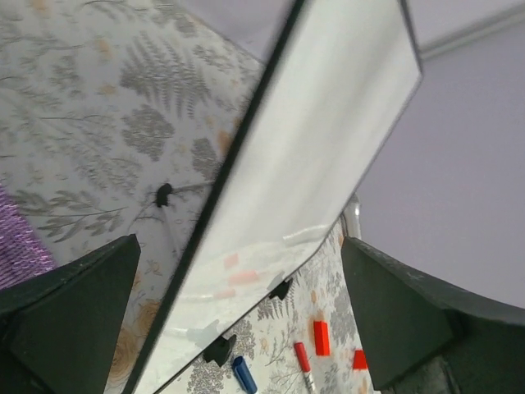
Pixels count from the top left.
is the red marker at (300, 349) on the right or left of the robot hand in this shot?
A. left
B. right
B. right
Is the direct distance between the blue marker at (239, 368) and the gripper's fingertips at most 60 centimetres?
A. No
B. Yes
B. Yes
